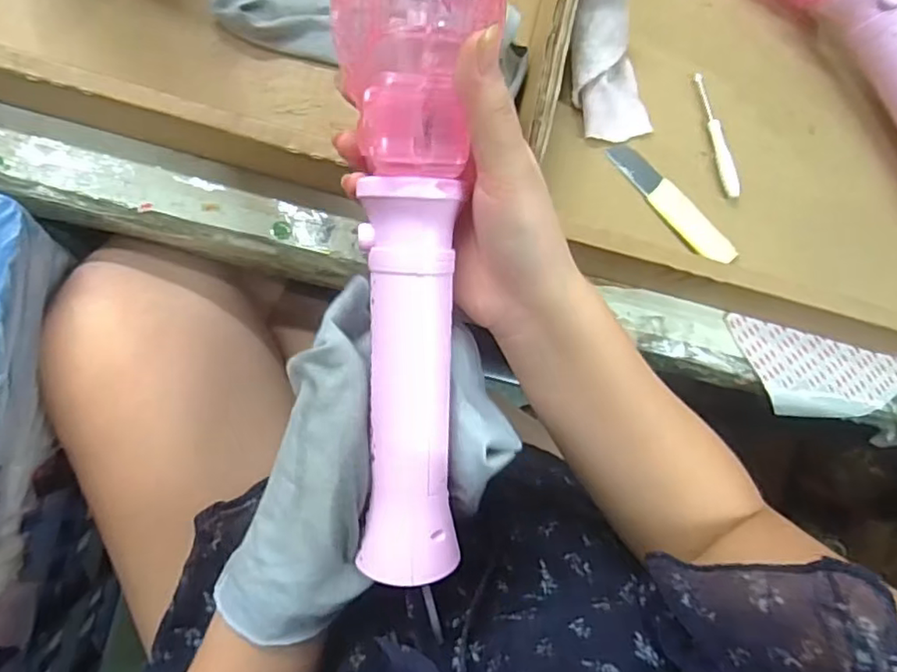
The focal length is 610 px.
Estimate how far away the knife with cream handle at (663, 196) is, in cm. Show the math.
Edges: (615, 145), (730, 264)
True span across the line of sight ≈ 10.6 cm
Span in the image = √((730 − 615)² + (264 − 145)²) = 165 px
Distance from the camera = focal length × true span ÷ span in the image = 610 × 10.6 ÷ 165 = 39.2 cm
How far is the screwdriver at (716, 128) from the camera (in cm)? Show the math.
Edges: (697, 72), (734, 198)
True span across the line of sight ≈ 8.6 cm
Span in the image = √((734 − 697)² + (198 − 72)²) = 131 px
Distance from the camera = focal length × true span ÷ span in the image = 610 × 8.6 ÷ 131 = 40.0 cm
